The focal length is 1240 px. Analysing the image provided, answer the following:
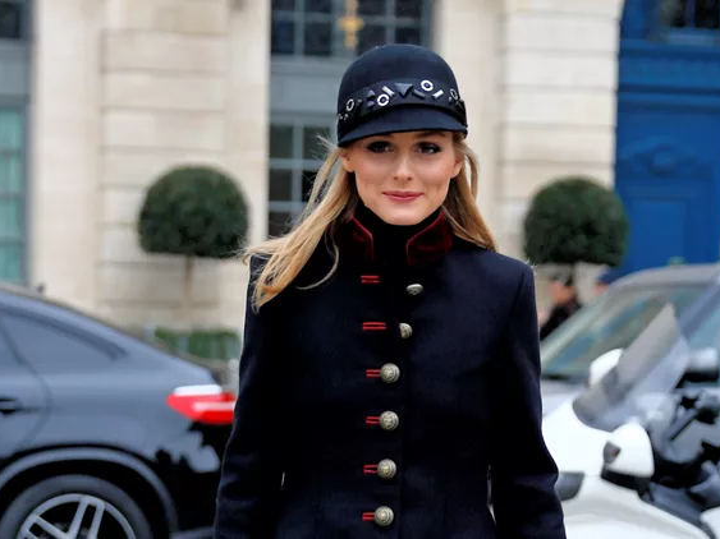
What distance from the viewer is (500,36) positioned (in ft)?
41.6

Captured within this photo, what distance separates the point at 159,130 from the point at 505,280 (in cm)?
1000

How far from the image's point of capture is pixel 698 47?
13.0 m

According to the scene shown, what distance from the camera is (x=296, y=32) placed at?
41.7 feet

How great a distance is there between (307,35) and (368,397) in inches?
430

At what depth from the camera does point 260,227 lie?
12.5 m

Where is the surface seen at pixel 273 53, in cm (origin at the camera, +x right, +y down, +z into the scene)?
(-89, -221, 1269)

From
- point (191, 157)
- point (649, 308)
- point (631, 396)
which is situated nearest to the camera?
point (631, 396)

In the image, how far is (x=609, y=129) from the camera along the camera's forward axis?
497 inches

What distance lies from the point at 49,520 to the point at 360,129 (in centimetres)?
395

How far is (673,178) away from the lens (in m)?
13.1

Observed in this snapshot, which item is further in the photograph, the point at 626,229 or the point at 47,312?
the point at 626,229

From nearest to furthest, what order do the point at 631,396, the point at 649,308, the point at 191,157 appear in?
the point at 631,396 < the point at 649,308 < the point at 191,157

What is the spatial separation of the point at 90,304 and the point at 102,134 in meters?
1.65

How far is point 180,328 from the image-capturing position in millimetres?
11987

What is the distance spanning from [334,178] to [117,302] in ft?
32.9

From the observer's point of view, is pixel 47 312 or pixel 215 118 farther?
pixel 215 118

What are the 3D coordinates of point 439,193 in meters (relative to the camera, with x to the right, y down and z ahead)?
(0.14, -0.13, 2.19)

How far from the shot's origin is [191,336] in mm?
11772

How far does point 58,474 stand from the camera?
561 cm

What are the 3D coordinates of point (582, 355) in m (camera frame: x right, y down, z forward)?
(1.11, 0.43, 6.16)

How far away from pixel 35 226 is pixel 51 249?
276mm

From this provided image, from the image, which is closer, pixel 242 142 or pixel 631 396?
pixel 631 396
